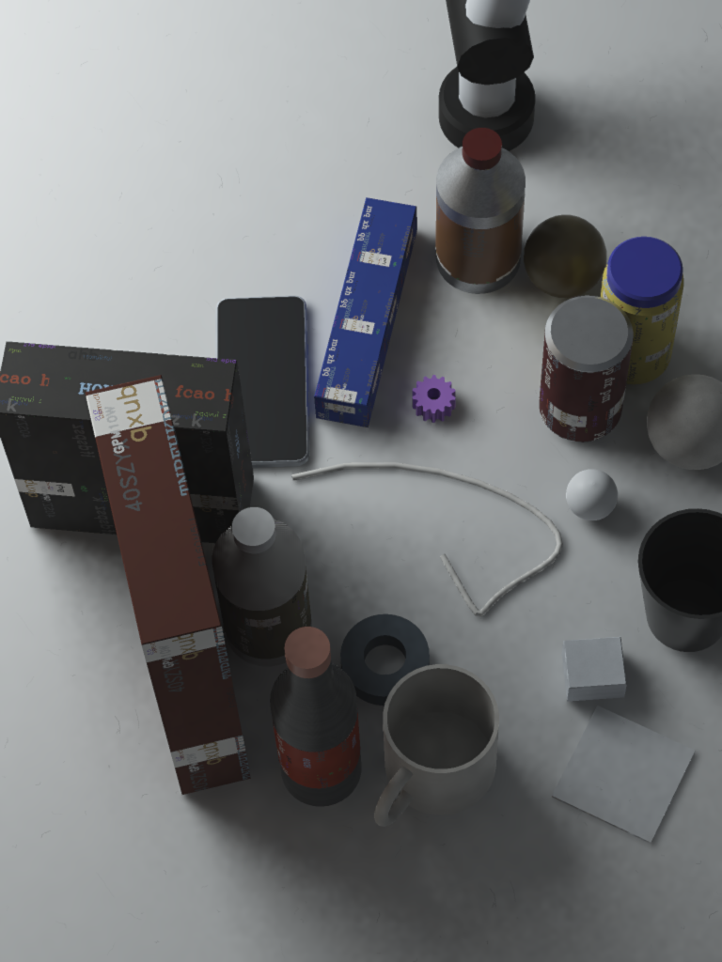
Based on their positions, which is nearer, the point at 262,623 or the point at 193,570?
the point at 193,570

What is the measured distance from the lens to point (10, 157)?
2.074 metres

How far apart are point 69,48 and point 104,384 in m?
0.482

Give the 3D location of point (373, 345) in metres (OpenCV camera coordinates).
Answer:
(0.010, -0.107, 1.941)

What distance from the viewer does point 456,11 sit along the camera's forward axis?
1.956 metres

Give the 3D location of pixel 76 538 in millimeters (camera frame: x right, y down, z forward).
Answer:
(-221, 45, 1914)

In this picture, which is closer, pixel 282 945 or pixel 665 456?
pixel 282 945

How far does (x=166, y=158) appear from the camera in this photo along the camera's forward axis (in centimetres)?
207.0

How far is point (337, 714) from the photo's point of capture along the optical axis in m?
1.680

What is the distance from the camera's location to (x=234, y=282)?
2.014 meters

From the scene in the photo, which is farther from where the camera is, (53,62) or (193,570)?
(53,62)

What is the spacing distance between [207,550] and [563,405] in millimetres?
297

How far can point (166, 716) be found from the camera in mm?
1676

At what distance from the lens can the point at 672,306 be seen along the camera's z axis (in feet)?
6.115

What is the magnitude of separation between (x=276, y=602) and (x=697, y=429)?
0.355m

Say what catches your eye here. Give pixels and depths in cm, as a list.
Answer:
- bottle (260,586): 174.5 cm
- jar (646,301): 184.5 cm

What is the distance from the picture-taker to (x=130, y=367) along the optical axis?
1762mm

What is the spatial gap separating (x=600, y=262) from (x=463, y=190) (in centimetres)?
13.8
